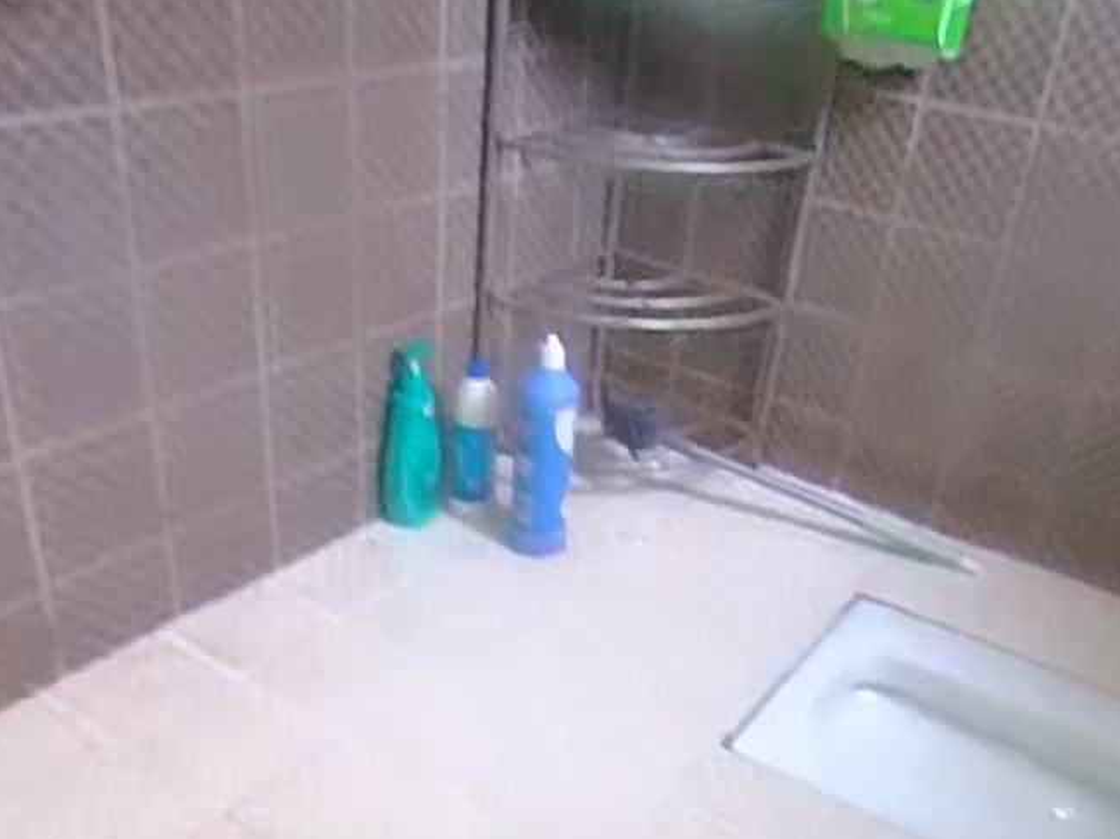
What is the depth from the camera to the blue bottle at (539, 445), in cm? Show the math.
Opposite edges: (554, 333), (532, 556)
Actual size across the line of sight ~ 28.6 cm
Size in pixels = sqrt((554 - 532)**2 + (556 - 333)**2) = 224 px
Focal length ~ 1180 px
Distance from the camera = focal length * actual size / size in pixels = 1180 * 28.6 / 224 = 150.7 cm
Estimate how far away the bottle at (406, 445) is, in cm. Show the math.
Opposite edges: (409, 341), (409, 528)
Actual size across the line of sight ~ 24.6 cm
Size in pixels = 528 - 341 = 187 px
Distance from the camera = focal length * actual size / size in pixels = 1180 * 24.6 / 187 = 155.2 cm
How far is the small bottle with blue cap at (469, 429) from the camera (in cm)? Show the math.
Opposite edges: (478, 354), (465, 504)
Actual size across the line of sight ~ 20.2 cm
Size in pixels = sqrt((478 - 465)**2 + (504 - 354)**2) = 151 px
Distance from the camera = focal length * actual size / size in pixels = 1180 * 20.2 / 151 = 157.9 cm
